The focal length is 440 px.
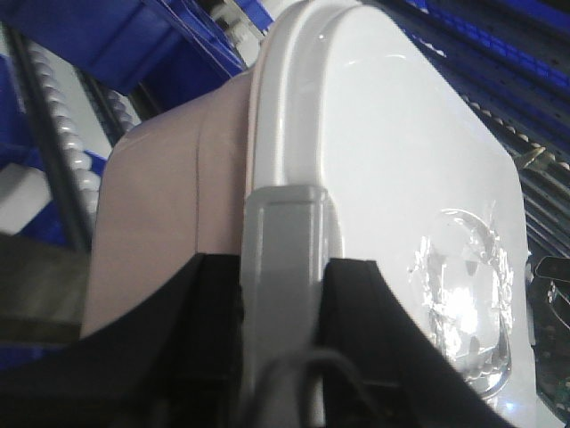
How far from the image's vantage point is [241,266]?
0.106 meters

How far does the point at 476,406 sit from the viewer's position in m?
0.062

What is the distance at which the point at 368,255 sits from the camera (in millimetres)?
156

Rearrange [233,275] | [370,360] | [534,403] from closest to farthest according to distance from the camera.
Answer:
[370,360]
[233,275]
[534,403]

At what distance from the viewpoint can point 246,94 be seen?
132 mm

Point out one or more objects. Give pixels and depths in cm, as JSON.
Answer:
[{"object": "grey lid clip", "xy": [285, 224], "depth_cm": 11.0}]

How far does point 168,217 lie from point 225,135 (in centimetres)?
3.4

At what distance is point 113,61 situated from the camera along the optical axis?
2.296 ft

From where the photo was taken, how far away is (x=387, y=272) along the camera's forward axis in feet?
0.541

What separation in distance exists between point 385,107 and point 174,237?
0.099m

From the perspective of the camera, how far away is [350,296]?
0.092 meters

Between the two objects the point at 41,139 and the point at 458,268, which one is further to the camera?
the point at 41,139

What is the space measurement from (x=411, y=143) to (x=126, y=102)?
0.657 metres

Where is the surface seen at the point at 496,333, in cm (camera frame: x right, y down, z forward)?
(12.4, 7.6, 24.5)

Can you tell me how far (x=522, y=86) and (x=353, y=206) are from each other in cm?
67.7

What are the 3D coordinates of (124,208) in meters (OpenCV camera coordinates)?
(-0.055, 0.004, 0.163)

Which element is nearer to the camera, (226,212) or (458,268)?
(226,212)

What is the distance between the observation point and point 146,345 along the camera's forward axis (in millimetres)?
70
